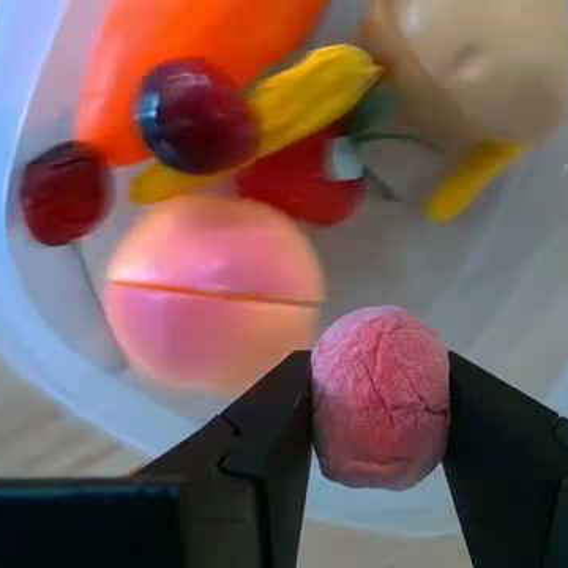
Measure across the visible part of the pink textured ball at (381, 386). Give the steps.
Actual size ≈ 3.3 cm
Edge pixels: (381, 306), (381, 488)
Apparent size = 488 - 306 = 182 px
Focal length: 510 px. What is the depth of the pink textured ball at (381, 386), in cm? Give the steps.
Depth = focal length * actual size / apparent size = 510 * 3.3 / 182 = 9.2 cm
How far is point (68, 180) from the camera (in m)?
0.121
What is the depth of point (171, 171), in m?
0.125
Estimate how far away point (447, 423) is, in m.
0.091
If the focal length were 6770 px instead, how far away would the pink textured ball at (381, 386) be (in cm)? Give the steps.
Depth = focal length * actual size / apparent size = 6770 * 3.3 / 182 = 122.8 cm
